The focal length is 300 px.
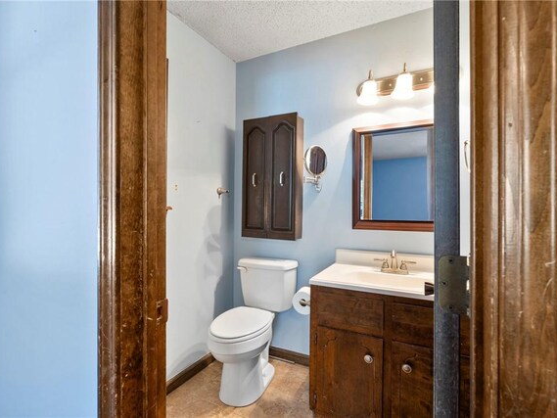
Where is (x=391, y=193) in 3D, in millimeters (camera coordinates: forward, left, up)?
(2031, -755, 105)

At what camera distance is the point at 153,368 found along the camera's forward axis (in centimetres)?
68

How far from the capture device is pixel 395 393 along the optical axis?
147 centimetres

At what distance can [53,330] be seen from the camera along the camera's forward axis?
0.72 m

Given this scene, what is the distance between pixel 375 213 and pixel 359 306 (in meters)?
0.74

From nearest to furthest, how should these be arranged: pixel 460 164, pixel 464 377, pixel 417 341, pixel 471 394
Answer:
pixel 471 394 → pixel 460 164 → pixel 464 377 → pixel 417 341

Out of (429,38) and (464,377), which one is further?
(429,38)

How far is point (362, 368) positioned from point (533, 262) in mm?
1409

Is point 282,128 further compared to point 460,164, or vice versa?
point 282,128

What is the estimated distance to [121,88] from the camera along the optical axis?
0.62m

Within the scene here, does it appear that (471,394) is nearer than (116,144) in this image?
Yes

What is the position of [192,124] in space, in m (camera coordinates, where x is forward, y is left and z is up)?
(2.11, 0.61, 0.60)

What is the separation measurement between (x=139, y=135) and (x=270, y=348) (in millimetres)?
2161

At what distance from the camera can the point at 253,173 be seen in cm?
237

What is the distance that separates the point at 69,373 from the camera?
70 centimetres

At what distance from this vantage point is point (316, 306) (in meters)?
1.65

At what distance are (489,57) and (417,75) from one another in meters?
1.70

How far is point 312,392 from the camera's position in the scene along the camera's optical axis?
1.67 m

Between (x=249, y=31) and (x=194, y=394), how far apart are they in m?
2.50

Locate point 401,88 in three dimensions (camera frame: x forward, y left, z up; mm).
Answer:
(1893, -771, 754)

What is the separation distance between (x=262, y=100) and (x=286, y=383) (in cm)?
212

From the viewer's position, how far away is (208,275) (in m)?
2.31

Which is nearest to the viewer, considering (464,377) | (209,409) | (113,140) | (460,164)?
(460,164)
